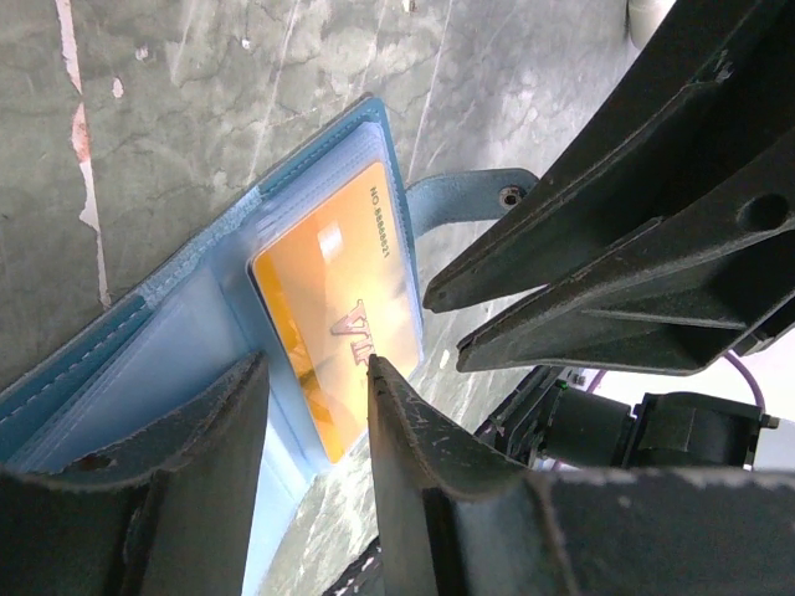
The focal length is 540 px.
Input: What's the along-axis gap between the gripper tips and the gold credit card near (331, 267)? Answer in metres. Return JSON.
Output: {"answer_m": 0.025}
Input: lateral offset of the gold credit card from the end effector's fingertips. Answer in metres. Return JSON. Positive means left.
Output: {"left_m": -0.004}
